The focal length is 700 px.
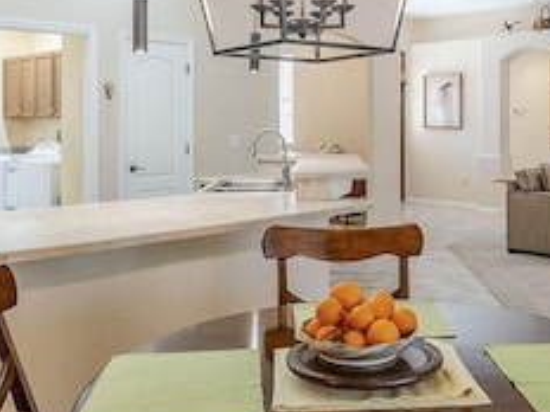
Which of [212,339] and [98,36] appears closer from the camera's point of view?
[212,339]

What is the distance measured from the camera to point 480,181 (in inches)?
373

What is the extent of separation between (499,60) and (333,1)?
7.73 m

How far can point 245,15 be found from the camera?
19.9ft

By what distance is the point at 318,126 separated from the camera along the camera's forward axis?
831cm

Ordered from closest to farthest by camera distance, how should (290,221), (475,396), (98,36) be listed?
1. (475,396)
2. (290,221)
3. (98,36)

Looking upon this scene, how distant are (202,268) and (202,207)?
0.30 meters

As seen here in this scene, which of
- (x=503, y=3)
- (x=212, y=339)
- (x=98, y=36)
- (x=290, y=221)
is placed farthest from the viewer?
(x=503, y=3)

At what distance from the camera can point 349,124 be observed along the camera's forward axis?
7.92 metres

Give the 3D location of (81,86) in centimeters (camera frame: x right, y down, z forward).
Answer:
(-148, -96, 560)

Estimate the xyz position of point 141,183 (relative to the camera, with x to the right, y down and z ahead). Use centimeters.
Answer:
(-103, -21, 573)

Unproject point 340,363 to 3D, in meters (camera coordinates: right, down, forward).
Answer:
(0.14, 0.31, 1.46)

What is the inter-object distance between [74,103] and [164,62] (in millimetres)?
796

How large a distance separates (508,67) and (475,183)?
5.53ft

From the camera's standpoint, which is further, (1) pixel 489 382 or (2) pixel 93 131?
(2) pixel 93 131

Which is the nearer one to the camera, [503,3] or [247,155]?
[247,155]

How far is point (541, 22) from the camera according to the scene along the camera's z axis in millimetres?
8428

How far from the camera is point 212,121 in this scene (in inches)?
238

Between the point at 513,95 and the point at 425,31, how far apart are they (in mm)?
1696

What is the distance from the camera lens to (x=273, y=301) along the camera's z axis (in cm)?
353

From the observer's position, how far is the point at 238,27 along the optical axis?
593cm

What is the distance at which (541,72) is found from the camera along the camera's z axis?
938 centimetres

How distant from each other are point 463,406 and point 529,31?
8315 mm
